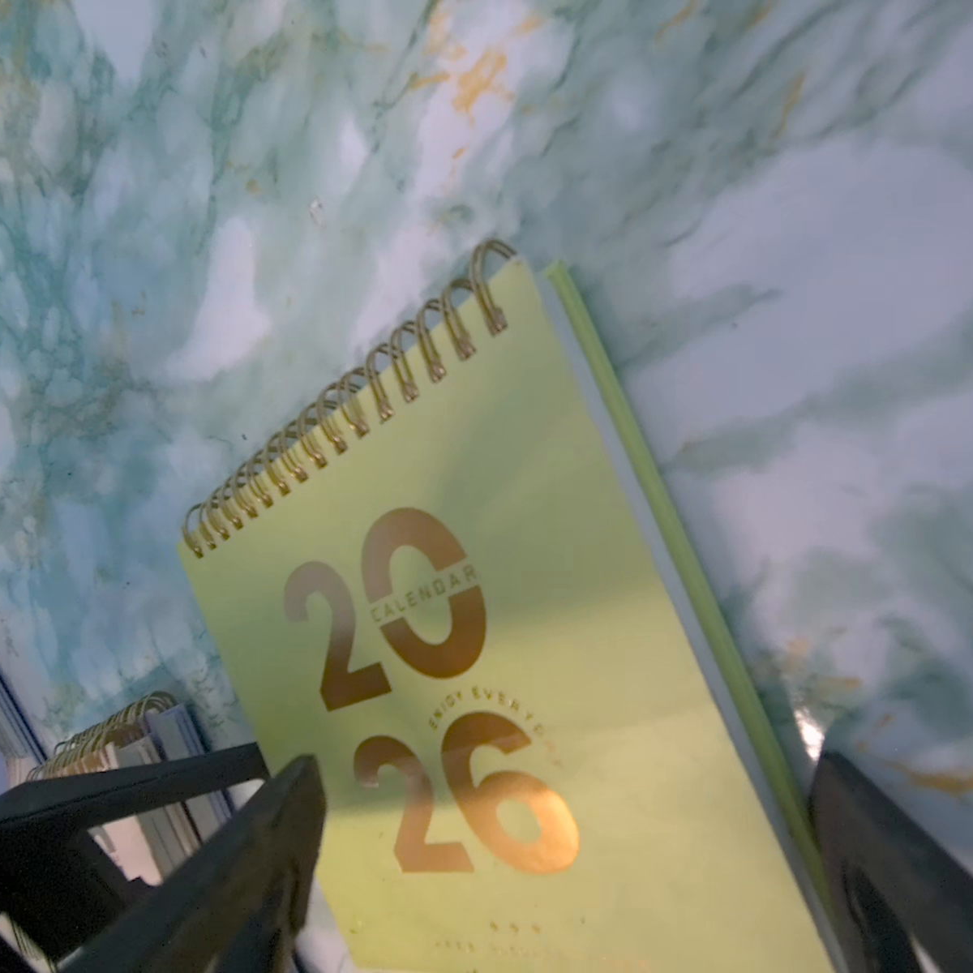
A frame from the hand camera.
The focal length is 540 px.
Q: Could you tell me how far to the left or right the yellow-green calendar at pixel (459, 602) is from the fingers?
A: 0.021 meters to the left
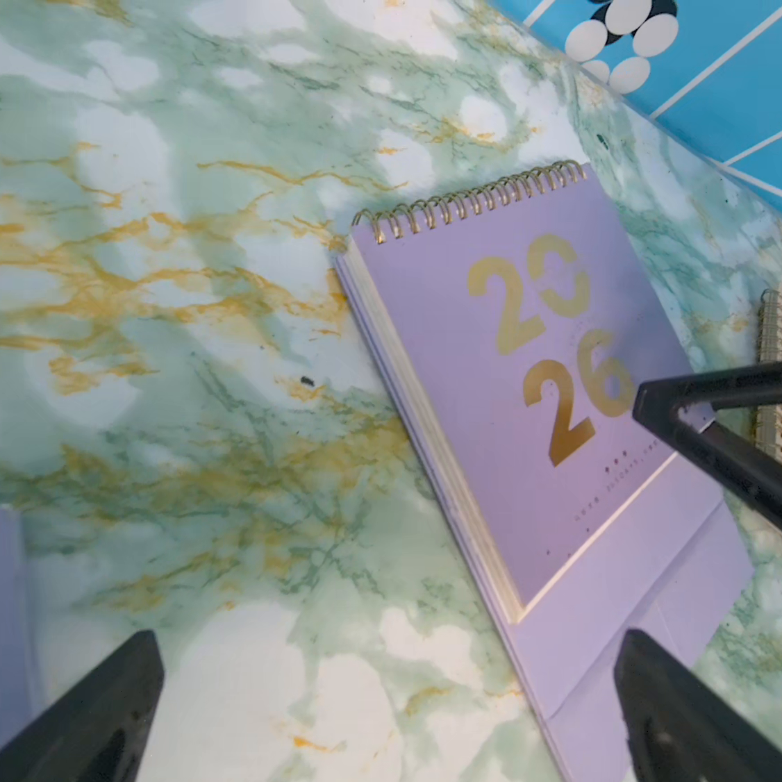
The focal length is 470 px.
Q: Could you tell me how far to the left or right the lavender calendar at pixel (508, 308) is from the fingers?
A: 0.055 meters to the right
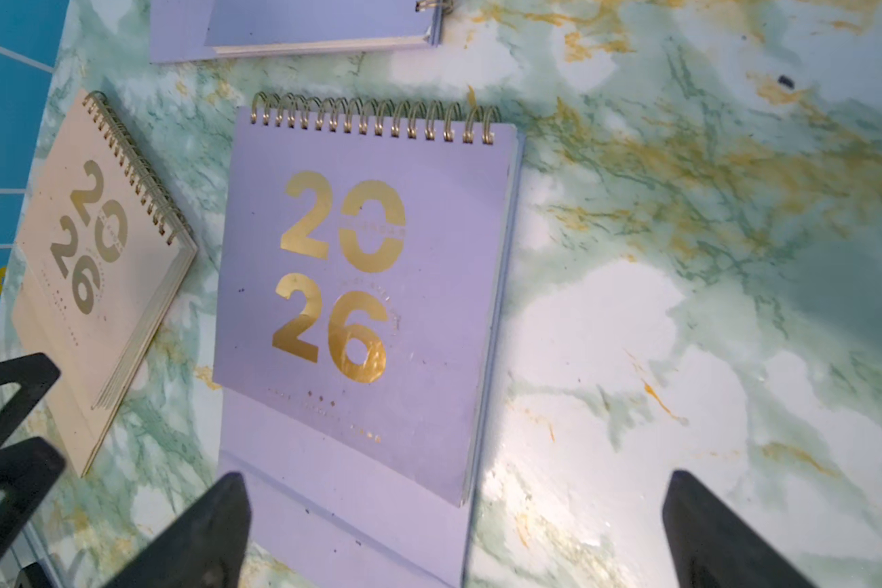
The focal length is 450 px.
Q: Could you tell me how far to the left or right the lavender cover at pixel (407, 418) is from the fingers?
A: 0.016 meters to the left
